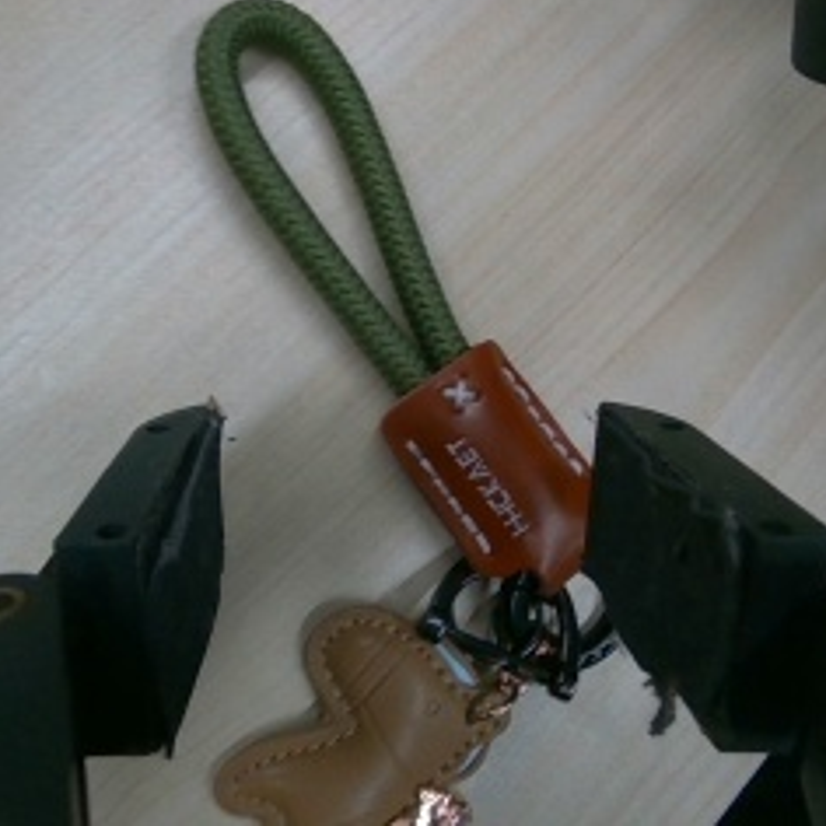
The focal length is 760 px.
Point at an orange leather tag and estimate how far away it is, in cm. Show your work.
Position in the image: (491, 463)
Opposite edges: (434, 379), (572, 573)
Size in pixels = √((572 − 434)² + (573 − 379)²) = 238 px
Actual size ≈ 3.7 cm
Depth = focal length × actual size / size in pixels = 760 × 3.7 / 238 = 11.8 cm
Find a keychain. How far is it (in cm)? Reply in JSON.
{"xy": [421, 684], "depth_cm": 12.1}
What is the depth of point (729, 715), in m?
0.07
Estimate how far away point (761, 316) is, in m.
0.14
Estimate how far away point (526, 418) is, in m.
0.12
